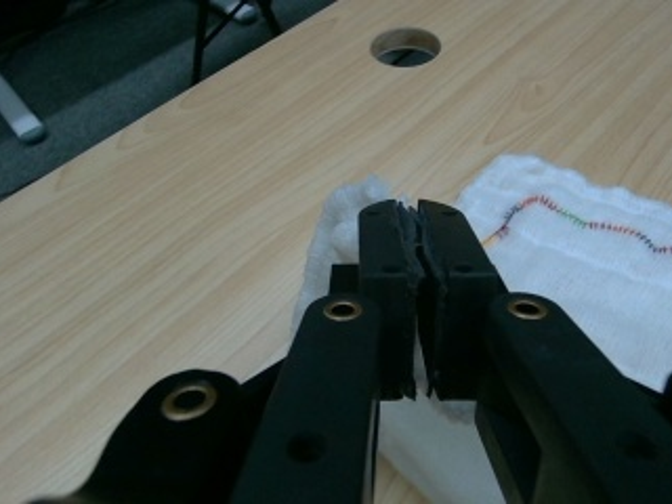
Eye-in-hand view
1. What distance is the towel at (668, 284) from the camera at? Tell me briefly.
About 19.2 centimetres from the camera.
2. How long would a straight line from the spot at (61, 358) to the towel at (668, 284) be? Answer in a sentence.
The distance is about 27.4 centimetres.
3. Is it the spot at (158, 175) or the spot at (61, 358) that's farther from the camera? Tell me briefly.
The spot at (158, 175).
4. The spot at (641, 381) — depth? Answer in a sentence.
I'd say 17.0 centimetres.
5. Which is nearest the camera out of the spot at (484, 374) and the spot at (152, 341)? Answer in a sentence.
The closer one is the spot at (484, 374).
